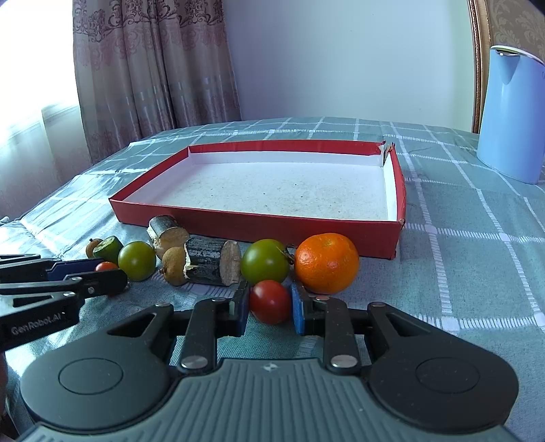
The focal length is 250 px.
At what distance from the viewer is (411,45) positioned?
714 mm

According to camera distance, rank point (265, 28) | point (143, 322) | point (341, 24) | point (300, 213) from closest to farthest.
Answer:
point (143, 322) < point (300, 213) < point (341, 24) < point (265, 28)

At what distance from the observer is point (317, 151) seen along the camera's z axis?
34.4 centimetres

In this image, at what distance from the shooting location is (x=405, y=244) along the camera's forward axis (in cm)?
19.5

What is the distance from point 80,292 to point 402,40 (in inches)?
47.27

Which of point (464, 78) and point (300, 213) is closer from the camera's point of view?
point (300, 213)

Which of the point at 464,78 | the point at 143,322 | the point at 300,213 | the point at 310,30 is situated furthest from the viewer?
the point at 310,30

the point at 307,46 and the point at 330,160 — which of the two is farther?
the point at 307,46

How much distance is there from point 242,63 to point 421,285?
1431 millimetres

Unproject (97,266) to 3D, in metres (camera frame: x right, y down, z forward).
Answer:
(-0.138, 0.032, 0.168)

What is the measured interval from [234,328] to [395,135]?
0.508 m

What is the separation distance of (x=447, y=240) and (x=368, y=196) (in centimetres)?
10.2

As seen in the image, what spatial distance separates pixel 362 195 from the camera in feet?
0.880

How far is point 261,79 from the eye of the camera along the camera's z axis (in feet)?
3.931

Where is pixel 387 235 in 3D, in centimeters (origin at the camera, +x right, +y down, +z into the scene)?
(8.7, 0.7, 17.6)

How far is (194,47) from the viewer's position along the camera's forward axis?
1037mm

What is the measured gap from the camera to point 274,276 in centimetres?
16.5

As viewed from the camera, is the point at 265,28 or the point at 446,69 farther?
the point at 265,28

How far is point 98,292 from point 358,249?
0.200 meters

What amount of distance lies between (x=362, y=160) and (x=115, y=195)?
1.088ft

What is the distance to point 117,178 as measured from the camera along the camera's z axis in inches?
17.40

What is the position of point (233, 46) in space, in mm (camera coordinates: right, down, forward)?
(-209, -1009, 1154)

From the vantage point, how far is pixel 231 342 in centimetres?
13.9
